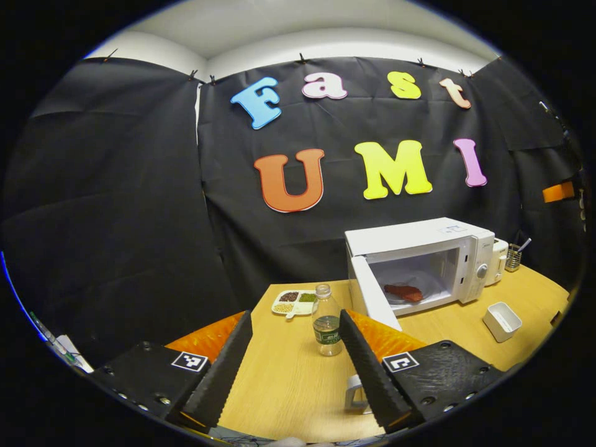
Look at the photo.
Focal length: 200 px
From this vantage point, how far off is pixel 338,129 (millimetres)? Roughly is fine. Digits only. 813
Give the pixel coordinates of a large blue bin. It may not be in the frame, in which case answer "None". None
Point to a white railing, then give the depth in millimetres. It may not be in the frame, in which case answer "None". None
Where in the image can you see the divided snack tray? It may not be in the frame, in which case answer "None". 294,302
